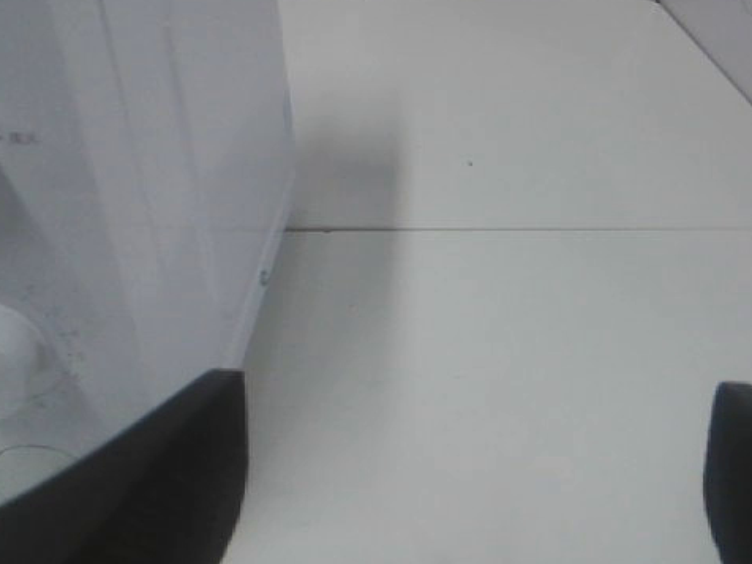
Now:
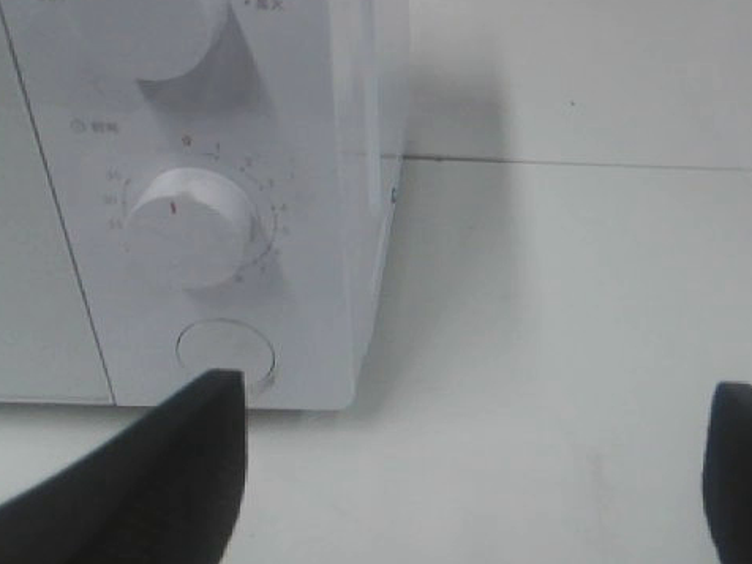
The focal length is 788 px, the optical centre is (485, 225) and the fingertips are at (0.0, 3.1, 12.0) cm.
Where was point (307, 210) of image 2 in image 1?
[100, 334]
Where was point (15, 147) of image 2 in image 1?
out of view
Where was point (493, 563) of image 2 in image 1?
out of view
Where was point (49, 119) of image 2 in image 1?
out of view
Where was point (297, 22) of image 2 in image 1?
[56, 154]
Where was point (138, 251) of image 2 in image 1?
out of view
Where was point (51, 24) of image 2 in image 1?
out of view
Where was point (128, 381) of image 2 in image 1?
out of view
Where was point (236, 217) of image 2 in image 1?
[13, 350]
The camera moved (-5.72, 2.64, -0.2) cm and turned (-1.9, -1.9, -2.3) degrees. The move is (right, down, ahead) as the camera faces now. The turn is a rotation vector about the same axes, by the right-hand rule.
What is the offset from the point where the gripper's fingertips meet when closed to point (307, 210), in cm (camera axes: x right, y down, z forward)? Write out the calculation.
Match in image 1: (100, 334)
Lens distortion: small
Corrected for the turn = (100, 334) rotated by (1.9, 1.9, 2.3) degrees = (130, 291)
Shift in x = 130 − 307 = -177 px
Pixels from centre = 130 − 485 = -355 px
Depth = (focal length × move right − pixels from centre × move ahead) / shift = (788 × (-5.72) − (-355) × (-0.2)) / (-177) = (-4507.36 − 71) / (-177) = -4578.36 / (-177) = 25.9 cm
Right of the camera = (x − centre x) × depth / focal length = (307 − 485) × 25.9 / 788 = -5.9 cm
Down from the camera = (y − centre y) × depth / focal length = (210 − 225) × 25.9 / 788 = -0.5 cm
Offset = (right, down, depth) − fingertips = (-5.9, -0.5, 25.9) − (0.0, 3.1, 12.0) = (-5.9, -3.6, 13.9) cm
Between the fingers? no
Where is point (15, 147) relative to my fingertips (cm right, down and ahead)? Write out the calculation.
Match in image 1: out of view, so can't triangulate
Depth ≈ 25.1 cm
Right of the camera ≈ -14.8 cm
Down from the camera ≈ -2.4 cm
Offset = (right, down, depth) − fingertips = (-14.8, -2.4, 25.1) − (0.0, 3.1, 12.0) = (-14.8, -5.5, 13.1) cm
Between the fingers? no
